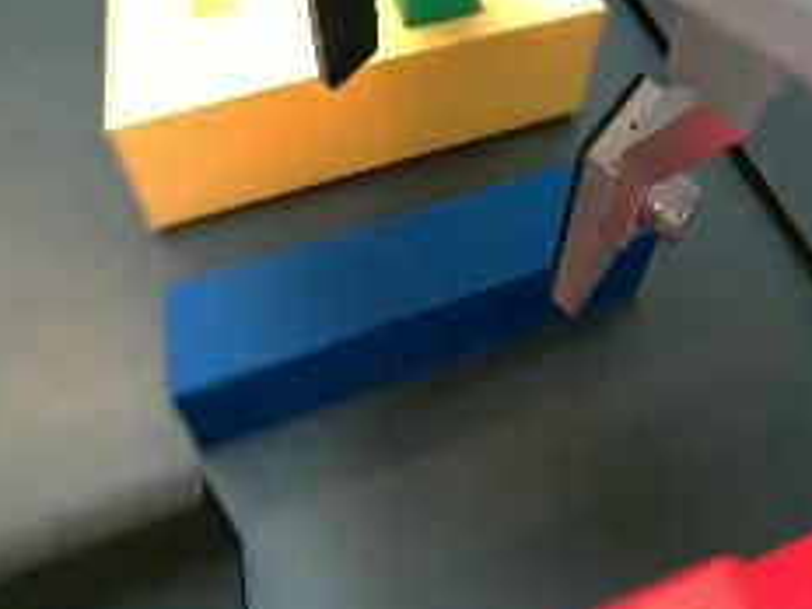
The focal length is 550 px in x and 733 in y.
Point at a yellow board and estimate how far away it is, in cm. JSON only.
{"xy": [218, 103], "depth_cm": 23.0}
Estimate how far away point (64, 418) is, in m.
0.220
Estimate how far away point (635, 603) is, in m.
0.101
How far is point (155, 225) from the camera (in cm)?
26.0
